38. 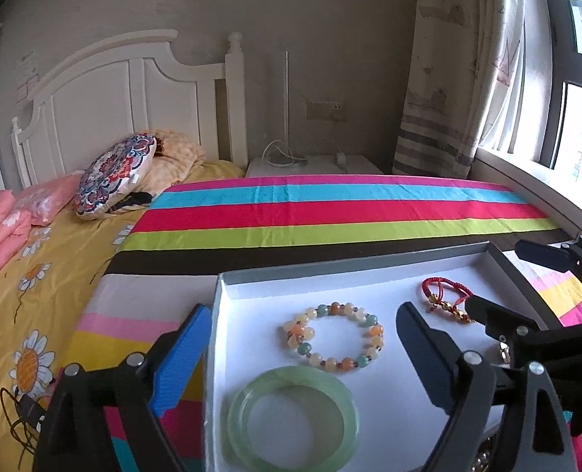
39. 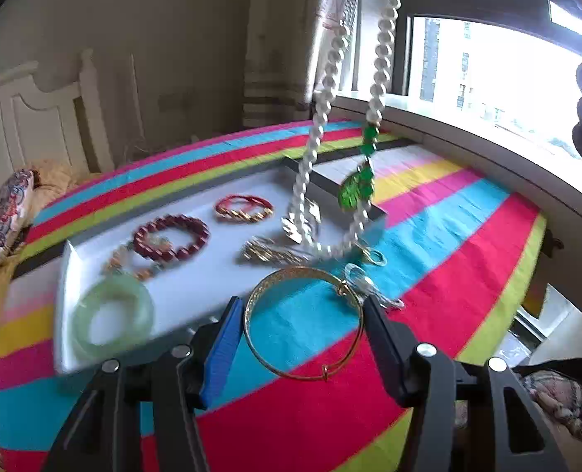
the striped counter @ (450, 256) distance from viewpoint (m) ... 0.214
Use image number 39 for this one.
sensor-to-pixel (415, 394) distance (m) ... 0.058
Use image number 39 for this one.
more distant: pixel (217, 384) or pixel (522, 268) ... pixel (522, 268)
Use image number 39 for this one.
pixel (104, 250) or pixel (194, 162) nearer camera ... pixel (104, 250)
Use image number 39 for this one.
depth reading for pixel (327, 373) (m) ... 0.127
